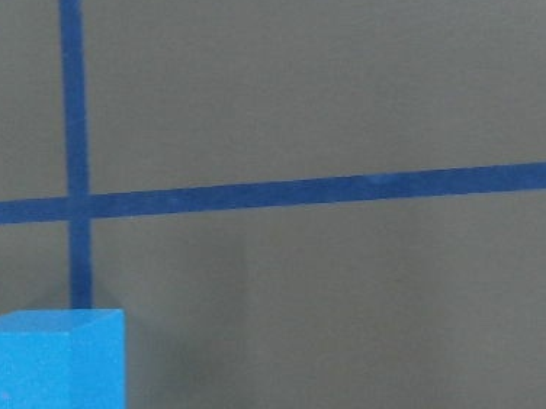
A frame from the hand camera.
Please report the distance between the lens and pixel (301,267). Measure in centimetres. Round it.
27 cm.
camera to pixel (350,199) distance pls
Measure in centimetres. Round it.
26 cm.
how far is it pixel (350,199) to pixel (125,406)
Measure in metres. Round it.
0.13 m.
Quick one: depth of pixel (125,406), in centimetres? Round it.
28 cm.
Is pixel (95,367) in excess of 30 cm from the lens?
No.
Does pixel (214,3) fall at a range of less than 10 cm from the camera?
No.
